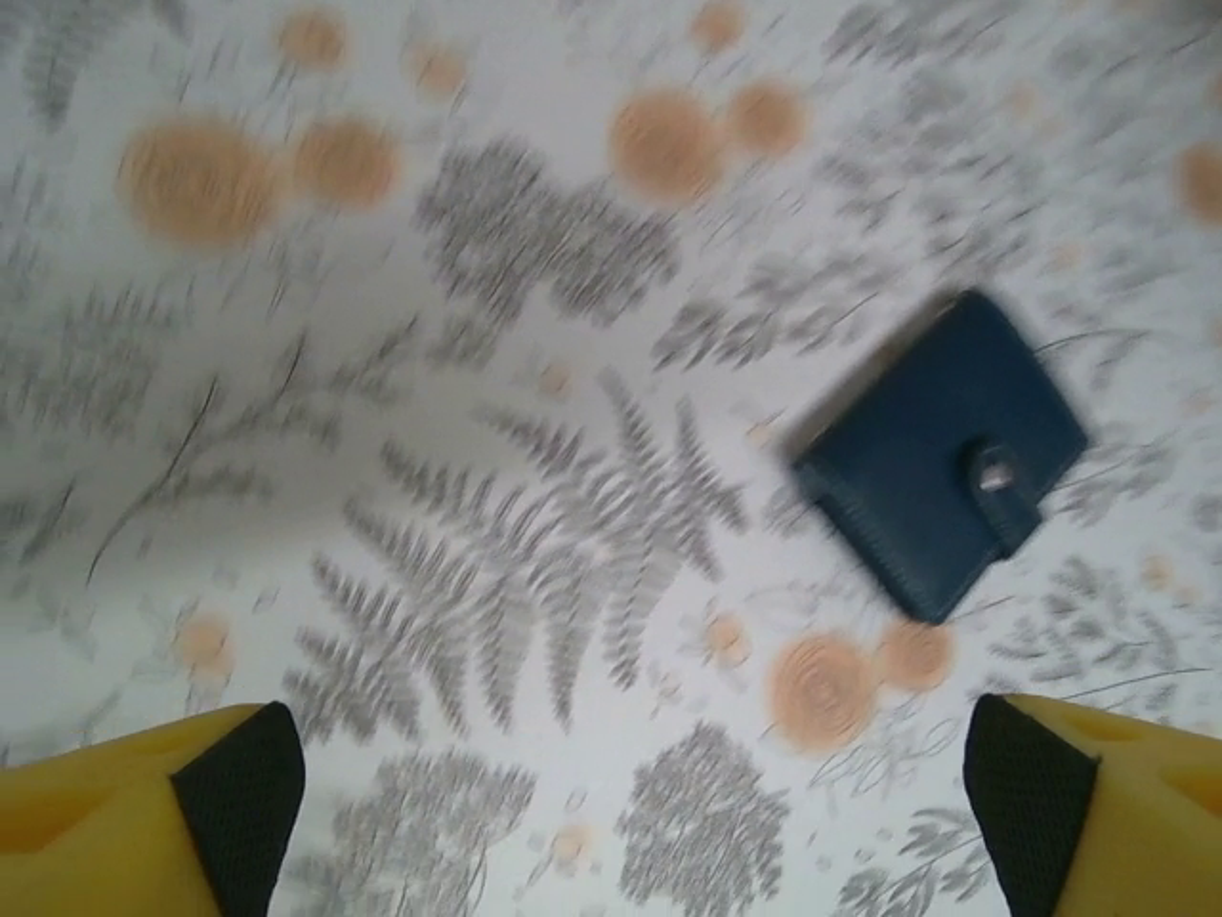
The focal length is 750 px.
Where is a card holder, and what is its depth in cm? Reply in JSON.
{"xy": [930, 472], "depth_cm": 25.4}
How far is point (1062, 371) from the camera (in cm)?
29.8
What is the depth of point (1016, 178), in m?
0.301
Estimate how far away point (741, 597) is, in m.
0.249
